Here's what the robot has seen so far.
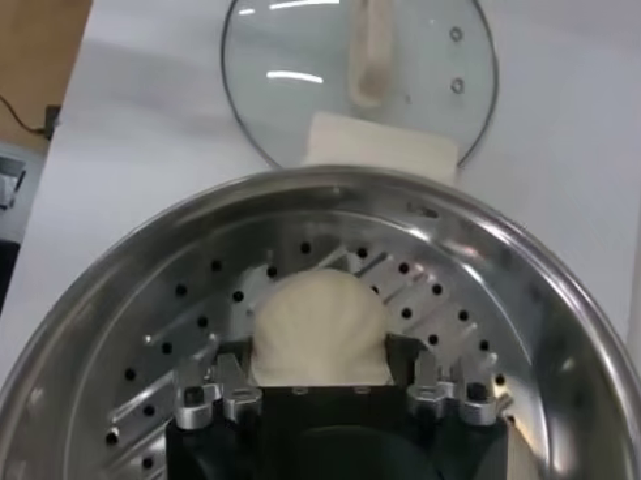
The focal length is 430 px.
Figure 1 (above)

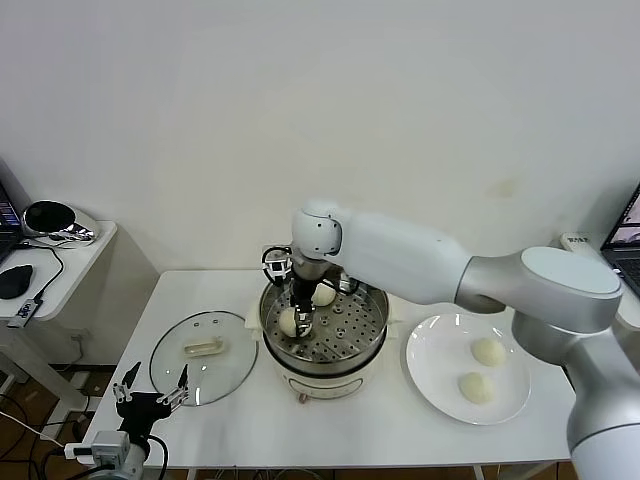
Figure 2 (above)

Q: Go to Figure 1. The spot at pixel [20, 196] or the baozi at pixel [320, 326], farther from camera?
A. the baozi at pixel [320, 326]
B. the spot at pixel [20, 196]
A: B.
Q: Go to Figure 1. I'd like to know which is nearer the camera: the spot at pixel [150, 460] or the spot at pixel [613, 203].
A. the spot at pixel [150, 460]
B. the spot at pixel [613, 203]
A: A.
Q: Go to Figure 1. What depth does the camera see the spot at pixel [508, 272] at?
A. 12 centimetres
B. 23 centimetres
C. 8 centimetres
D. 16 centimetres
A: B.
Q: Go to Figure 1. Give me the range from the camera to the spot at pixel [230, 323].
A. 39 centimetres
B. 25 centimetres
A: B.
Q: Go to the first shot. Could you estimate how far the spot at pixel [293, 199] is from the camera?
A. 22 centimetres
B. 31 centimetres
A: A.
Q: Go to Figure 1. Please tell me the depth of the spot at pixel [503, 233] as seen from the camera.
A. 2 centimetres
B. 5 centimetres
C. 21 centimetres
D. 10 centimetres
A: C.
